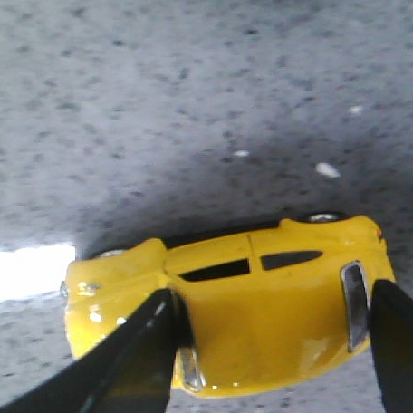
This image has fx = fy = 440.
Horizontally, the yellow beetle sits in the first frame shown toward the right.
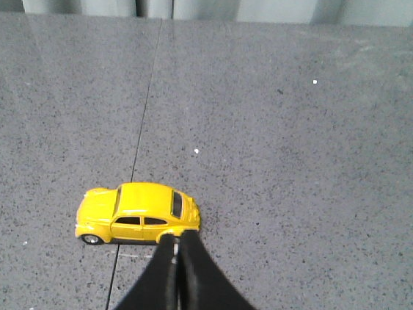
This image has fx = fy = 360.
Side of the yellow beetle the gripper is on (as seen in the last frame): right
